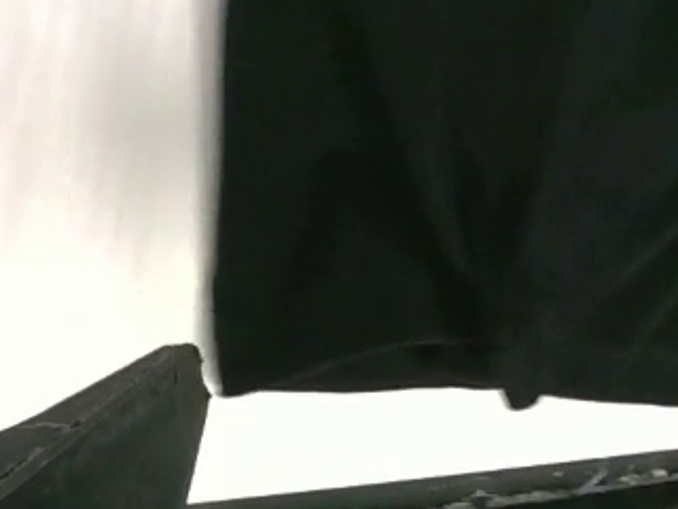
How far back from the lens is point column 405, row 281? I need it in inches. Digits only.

9.1

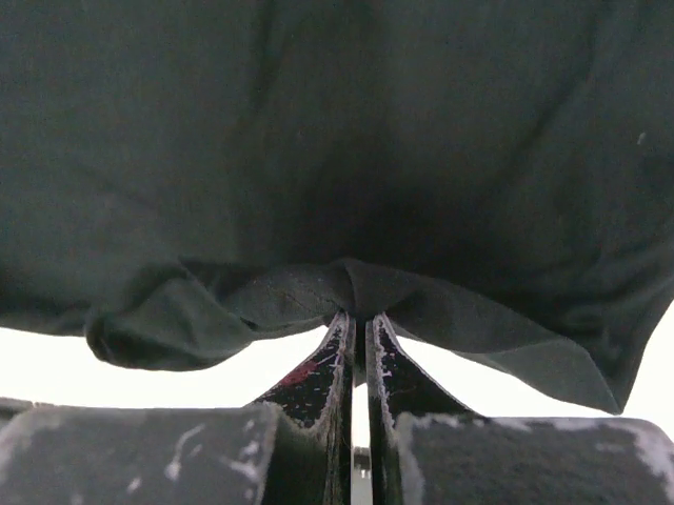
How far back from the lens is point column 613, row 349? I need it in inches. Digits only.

9.0

